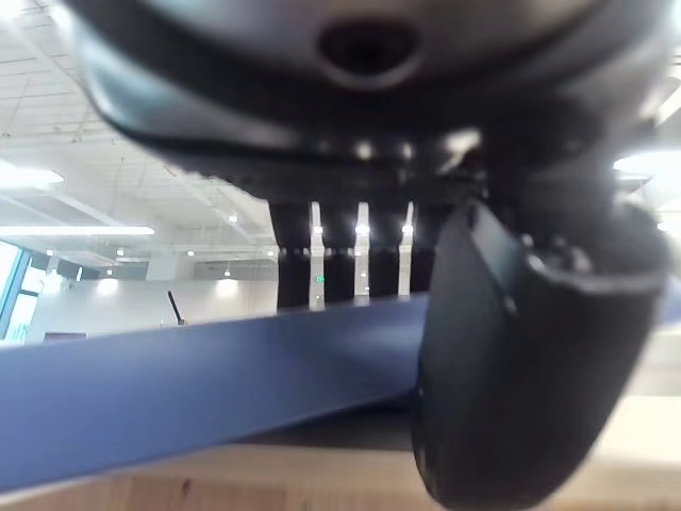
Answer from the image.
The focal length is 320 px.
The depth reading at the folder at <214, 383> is 70 millimeters.
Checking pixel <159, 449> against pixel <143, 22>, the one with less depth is pixel <143, 22>.
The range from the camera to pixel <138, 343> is 72 millimeters.
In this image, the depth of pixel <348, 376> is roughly 75 millimeters.
